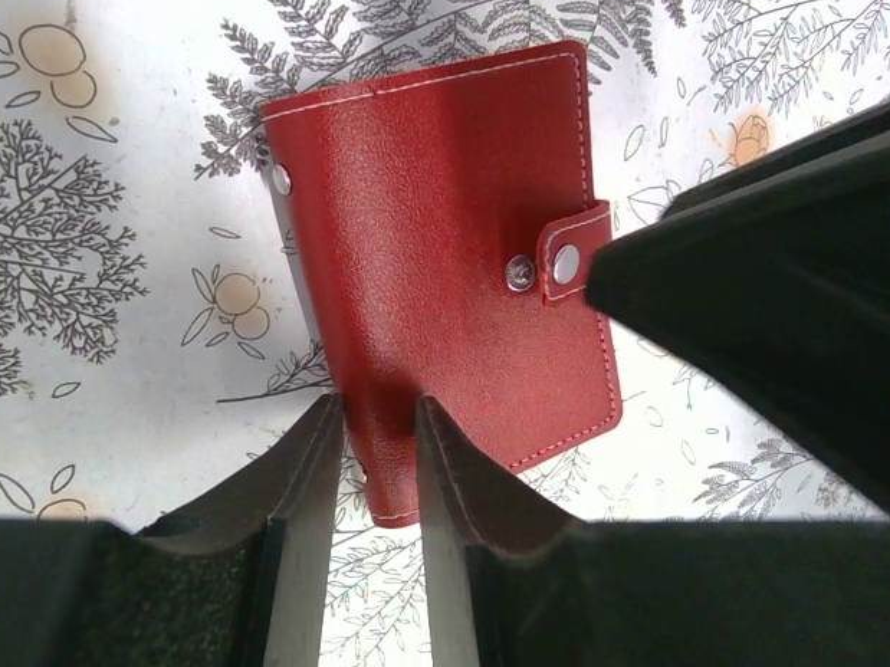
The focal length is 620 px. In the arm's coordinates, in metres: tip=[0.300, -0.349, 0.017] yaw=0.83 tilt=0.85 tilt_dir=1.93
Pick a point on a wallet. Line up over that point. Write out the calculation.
Wallet: at (433, 171)
Going straight down, the gripper lands at: (379, 406)
Error right in the image ≈ 0.009 m
Error up in the image ≈ 0.054 m
Image right, in the arm's axes = (cos(yaw), sin(yaw)) = (cos(0.83), sin(0.83)) = (0.675, 0.738)
Image up, in the arm's axes = (-sin(yaw), cos(yaw)) = (-0.738, 0.675)
Move = error right * image right + error up * image up = 0.009 * (0.675, 0.738) + 0.054 * (-0.738, 0.675) = (-0.034, 0.043) m
New position = tip + move = (0.300, -0.349) + (-0.034, 0.043) = (0.266, -0.306) m
Length of the move = sqrt((-0.034)^2 + 0.043^2) = 0.055 m
Lined up already (within 0.02 m)? 0.055 >= 0.02, so no
